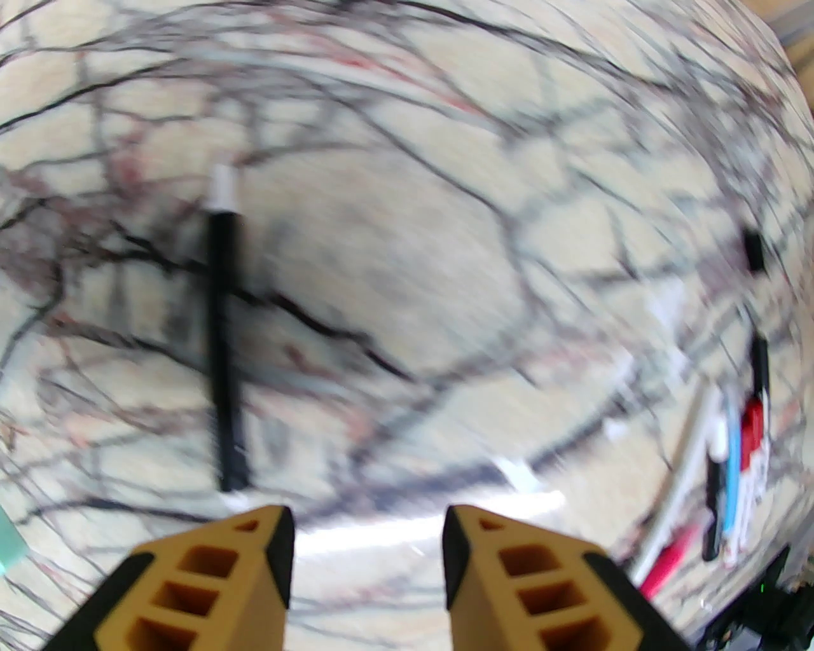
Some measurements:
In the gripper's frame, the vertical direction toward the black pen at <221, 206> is up.
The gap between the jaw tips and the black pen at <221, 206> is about 121 mm.
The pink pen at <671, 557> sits 247 mm from the gripper's fingertips.
